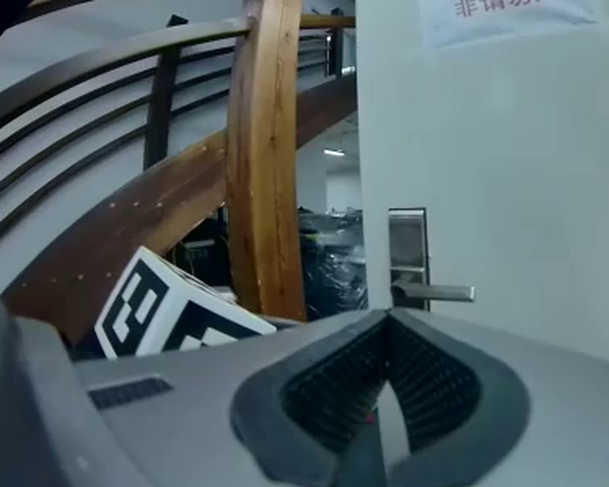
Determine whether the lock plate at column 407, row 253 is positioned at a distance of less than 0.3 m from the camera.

nope

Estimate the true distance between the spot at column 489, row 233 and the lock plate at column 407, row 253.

It's about 0.141 m.

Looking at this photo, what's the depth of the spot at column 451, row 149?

0.307 m or so.

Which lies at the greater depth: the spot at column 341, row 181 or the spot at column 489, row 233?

The spot at column 341, row 181, by depth.

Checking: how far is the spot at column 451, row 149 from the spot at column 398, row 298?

About 0.275 m apart.

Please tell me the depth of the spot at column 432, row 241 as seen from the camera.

That's 0.365 m.

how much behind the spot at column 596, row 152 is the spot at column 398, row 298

That's about 0.264 m.

